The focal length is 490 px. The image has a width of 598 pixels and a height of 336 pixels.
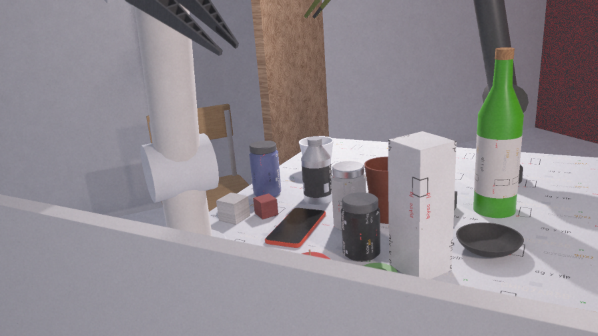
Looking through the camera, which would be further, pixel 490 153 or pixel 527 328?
pixel 490 153

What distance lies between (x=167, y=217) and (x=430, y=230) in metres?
0.40

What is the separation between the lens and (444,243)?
723 millimetres

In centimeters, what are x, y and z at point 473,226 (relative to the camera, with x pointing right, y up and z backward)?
(29.6, -9.9, -83.4)

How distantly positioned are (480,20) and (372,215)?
472 millimetres

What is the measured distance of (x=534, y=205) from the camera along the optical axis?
94.3cm

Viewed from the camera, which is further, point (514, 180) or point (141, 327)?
point (514, 180)

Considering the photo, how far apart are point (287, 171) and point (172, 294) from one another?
0.80 meters

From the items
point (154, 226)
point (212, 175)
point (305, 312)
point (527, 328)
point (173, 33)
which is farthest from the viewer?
point (212, 175)

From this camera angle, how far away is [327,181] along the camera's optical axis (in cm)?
100.8

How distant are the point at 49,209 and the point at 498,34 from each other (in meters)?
0.84

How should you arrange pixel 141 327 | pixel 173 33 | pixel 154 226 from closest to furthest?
pixel 154 226 → pixel 141 327 → pixel 173 33

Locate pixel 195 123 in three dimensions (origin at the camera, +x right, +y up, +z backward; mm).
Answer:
(-152, 65, -721)

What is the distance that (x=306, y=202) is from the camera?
103.2cm

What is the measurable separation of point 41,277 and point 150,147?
26.0cm

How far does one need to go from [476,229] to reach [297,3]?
1.51m

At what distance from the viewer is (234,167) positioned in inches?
103.92

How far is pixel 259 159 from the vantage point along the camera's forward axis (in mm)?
1032

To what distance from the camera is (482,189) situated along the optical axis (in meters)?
0.90

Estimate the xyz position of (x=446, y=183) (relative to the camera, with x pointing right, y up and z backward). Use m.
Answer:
(0.208, -0.021, -0.692)

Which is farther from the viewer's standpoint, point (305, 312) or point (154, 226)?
point (154, 226)

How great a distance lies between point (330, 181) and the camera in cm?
101.5

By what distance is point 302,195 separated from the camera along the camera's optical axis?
1.07 meters
